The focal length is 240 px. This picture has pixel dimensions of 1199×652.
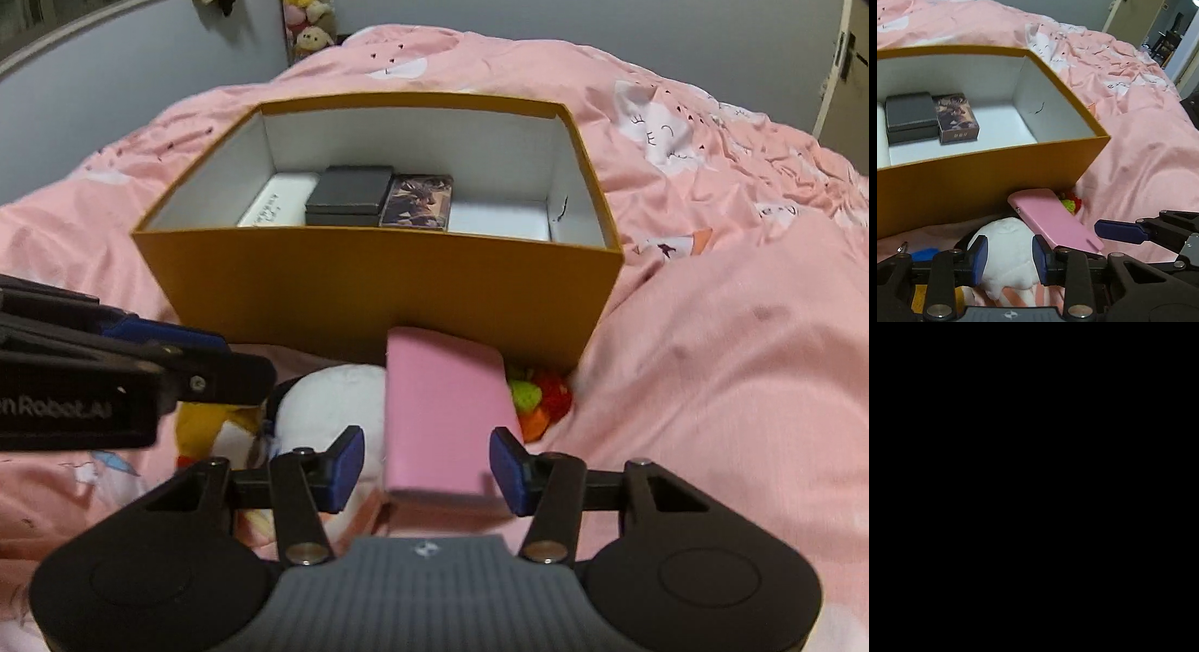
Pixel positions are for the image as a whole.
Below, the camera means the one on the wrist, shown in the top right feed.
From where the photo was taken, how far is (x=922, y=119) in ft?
0.967

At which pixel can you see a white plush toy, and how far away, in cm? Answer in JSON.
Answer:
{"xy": [1007, 242], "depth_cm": 21.1}

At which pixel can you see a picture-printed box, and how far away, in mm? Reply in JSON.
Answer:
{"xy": [955, 117], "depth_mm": 333}

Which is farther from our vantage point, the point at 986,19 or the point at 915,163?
the point at 986,19

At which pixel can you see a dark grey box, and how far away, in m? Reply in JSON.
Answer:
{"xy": [910, 117], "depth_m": 0.290}

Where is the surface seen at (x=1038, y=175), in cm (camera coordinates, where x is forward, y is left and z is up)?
(25.8, 0.0, -1.6)

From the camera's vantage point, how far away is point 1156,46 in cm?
382.4

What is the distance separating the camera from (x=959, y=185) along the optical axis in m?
0.199

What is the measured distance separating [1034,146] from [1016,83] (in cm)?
24.3

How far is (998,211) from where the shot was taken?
0.279m

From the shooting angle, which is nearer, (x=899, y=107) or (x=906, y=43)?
(x=899, y=107)

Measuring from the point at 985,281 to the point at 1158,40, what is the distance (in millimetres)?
4917

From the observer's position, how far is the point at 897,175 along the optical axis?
15.1 centimetres

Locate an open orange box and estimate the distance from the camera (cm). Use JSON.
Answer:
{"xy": [952, 191], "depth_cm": 20.1}

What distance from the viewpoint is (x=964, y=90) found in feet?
1.220

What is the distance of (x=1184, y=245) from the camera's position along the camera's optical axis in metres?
0.137

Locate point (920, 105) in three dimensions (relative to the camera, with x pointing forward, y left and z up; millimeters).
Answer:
(312, 167, 85)

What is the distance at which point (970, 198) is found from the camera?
8.89 inches

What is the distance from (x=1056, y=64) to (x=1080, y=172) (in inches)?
17.80

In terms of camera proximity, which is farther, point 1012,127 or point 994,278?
point 1012,127

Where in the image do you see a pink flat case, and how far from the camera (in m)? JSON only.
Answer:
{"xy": [1050, 219], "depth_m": 0.244}

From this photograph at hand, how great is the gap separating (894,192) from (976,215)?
0.374 ft
